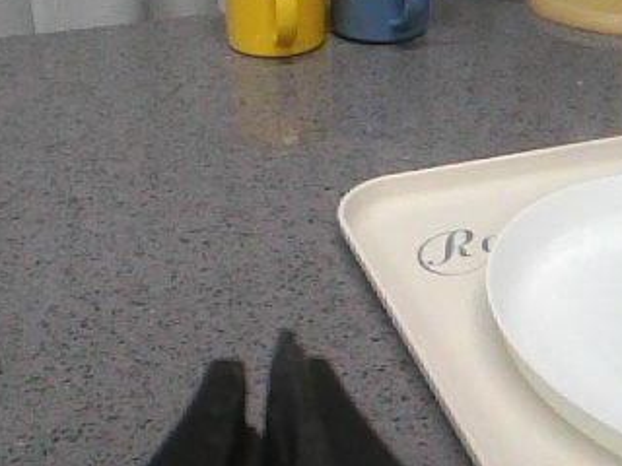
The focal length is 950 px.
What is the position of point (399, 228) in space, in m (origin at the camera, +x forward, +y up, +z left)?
(0.432, 0.002, -0.040)

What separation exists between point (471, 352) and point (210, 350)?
0.098m

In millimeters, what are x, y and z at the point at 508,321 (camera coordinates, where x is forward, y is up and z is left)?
(355, -32, -72)

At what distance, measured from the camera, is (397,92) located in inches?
22.24

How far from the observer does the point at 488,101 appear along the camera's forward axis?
54.8 centimetres

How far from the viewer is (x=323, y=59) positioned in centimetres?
61.2

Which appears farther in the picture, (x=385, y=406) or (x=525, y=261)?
(x=525, y=261)

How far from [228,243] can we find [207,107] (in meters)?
0.151

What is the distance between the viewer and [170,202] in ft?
1.506

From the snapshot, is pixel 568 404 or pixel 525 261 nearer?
pixel 568 404

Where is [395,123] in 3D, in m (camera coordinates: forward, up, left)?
(0.530, 0.061, -0.047)

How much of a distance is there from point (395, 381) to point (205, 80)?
299 mm

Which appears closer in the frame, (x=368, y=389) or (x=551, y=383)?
(x=551, y=383)

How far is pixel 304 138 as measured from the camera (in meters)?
0.516

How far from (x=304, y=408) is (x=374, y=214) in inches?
13.32

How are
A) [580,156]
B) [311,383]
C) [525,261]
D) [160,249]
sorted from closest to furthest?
[311,383]
[525,261]
[160,249]
[580,156]

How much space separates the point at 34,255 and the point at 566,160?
25.6cm

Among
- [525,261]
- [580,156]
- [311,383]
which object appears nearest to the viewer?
[311,383]

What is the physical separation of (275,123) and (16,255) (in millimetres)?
173

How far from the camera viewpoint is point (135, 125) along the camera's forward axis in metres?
0.536

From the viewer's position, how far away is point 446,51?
2.019 feet

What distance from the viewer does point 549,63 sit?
0.595 meters

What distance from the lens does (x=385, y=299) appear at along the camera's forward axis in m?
0.372
